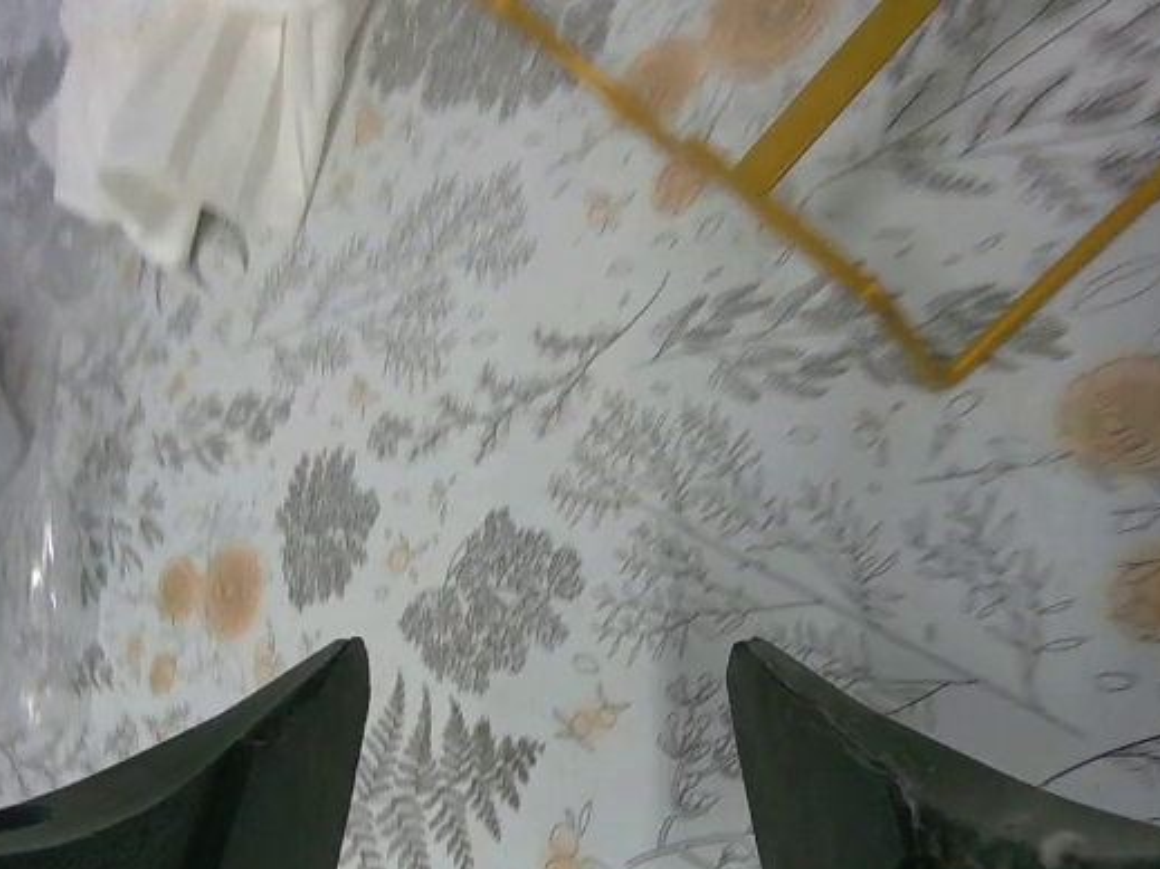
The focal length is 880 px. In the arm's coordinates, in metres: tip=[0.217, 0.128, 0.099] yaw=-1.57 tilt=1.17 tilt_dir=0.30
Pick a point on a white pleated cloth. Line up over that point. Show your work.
White pleated cloth: pixel (191, 110)
Spot straight below the gripper: (770, 679)
Offset right in the picture ≈ -0.211 m
Offset up in the picture ≈ 0.234 m
Picture right, in the arm's axes = (cos(yaw), sin(yaw)) = (cos(-1.57), sin(-1.57)) = (0.001, -1.000)
Picture up, in the arm's axes = (-sin(yaw), cos(yaw)) = (1.000, 0.001)
Move = offset right · picture right + offset up · picture up = -0.211 · (0.001, -1.000) + 0.234 · (1.000, 0.001) = (0.234, 0.211) m
Goal = tip + move = (0.217, 0.128) + (0.234, 0.211) = (0.451, 0.339) m
Distance to move = √(0.234² + 0.211²) = 0.315 m
Lined up before moving (within 0.02 m)? 0.315 ≥ 0.02, so no
